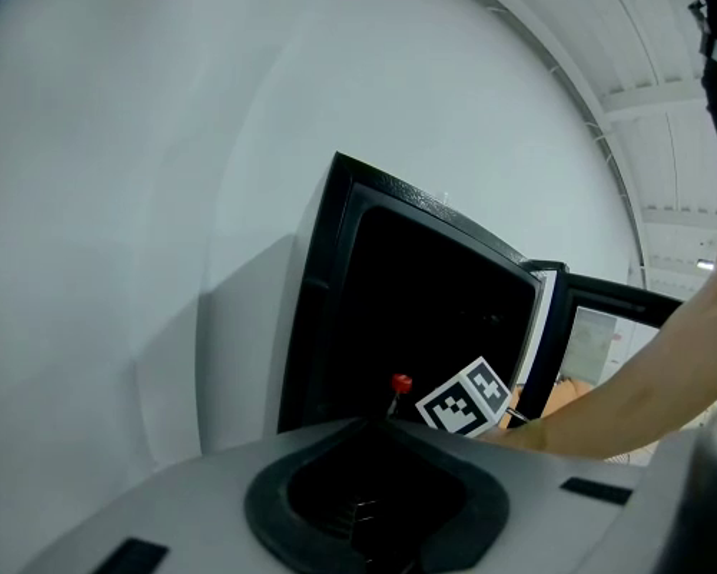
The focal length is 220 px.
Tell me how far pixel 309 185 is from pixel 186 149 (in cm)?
28.4

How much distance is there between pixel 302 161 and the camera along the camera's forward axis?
0.49 metres

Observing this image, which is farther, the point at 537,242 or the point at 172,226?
the point at 537,242

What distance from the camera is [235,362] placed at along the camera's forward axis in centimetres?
47.1

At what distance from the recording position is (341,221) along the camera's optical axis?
0.17 meters

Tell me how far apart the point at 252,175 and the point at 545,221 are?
3.931ft

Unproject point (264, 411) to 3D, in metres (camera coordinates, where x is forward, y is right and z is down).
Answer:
(0.499, -0.259, 0.331)

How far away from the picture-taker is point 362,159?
1.755ft

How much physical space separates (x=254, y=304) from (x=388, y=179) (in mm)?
423

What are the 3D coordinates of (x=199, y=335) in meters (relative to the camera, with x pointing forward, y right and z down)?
(0.440, -0.379, 0.107)

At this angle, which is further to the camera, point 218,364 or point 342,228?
point 218,364

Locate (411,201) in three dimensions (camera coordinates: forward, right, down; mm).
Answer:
(198, 49, -82)

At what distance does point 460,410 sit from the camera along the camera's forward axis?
184 millimetres

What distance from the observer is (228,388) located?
0.47 m

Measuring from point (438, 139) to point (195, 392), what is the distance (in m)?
0.96

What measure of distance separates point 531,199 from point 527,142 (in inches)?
11.23

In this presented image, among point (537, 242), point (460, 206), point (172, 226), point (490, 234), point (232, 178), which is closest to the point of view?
point (490, 234)

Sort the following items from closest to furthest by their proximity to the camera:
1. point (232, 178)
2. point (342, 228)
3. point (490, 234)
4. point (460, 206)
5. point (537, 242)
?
point (342, 228)
point (490, 234)
point (232, 178)
point (460, 206)
point (537, 242)

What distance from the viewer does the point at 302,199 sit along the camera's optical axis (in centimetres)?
49.9

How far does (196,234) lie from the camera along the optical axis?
0.38 m

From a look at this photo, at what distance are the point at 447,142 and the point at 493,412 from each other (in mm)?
757

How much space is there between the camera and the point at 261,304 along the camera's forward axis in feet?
1.60

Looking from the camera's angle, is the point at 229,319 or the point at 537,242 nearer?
the point at 229,319
